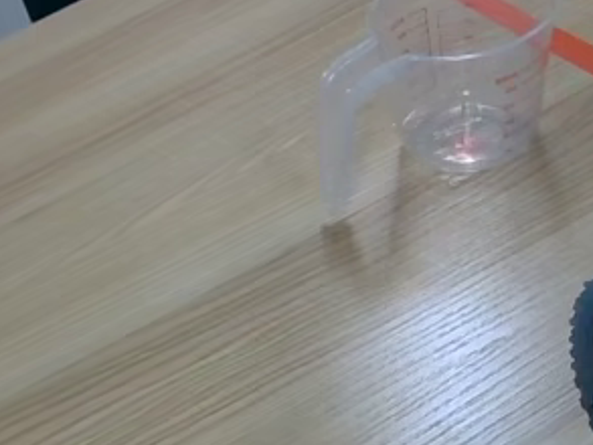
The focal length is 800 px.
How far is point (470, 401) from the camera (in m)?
0.337
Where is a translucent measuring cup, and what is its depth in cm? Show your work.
Pixel: (488, 71)
Edge pixels: (320, 112), (551, 36)
Size in the image = √((551 − 320)² + (112 − 36)²) = 243 px
Physical size ≈ 11.2 cm
Distance = focal length × physical size / size in the image = 800 × 11.2 / 243 = 36.9 cm
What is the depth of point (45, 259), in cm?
48.1
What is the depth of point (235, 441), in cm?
35.7
